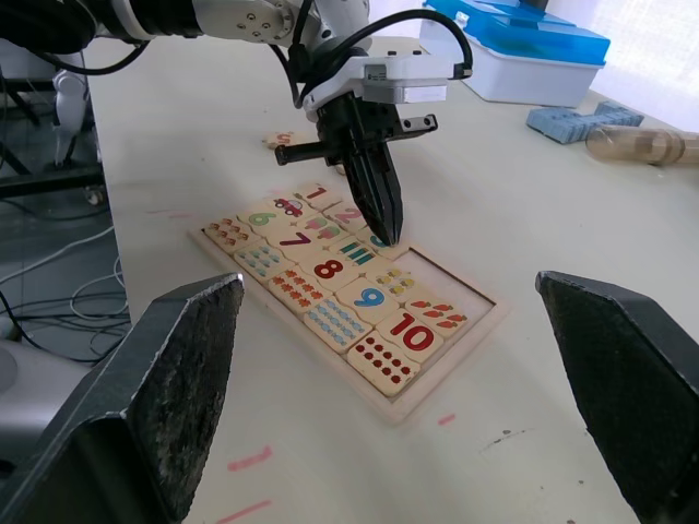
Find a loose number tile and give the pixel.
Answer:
(287, 139)

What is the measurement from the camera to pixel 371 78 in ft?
0.830

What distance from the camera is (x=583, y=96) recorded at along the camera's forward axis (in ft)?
2.039

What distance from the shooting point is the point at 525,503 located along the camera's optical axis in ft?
0.631

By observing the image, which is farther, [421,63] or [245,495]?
[421,63]

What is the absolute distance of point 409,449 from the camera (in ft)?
0.677

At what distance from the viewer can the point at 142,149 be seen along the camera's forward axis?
39.4 centimetres

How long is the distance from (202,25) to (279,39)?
0.185 ft

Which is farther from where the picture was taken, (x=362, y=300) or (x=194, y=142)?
(x=194, y=142)

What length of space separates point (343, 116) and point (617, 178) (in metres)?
0.349

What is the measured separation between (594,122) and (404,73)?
1.348 feet

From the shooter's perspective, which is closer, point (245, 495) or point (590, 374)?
point (590, 374)

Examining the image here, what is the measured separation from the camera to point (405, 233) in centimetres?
33.9

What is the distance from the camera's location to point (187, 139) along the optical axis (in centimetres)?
41.6

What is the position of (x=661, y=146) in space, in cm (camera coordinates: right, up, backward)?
(36.9, 13.6, -49.2)

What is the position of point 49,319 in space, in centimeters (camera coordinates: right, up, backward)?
(-79.4, -15.2, -111.6)

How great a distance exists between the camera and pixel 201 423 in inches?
2.99

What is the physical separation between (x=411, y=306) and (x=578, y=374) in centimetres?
19.0
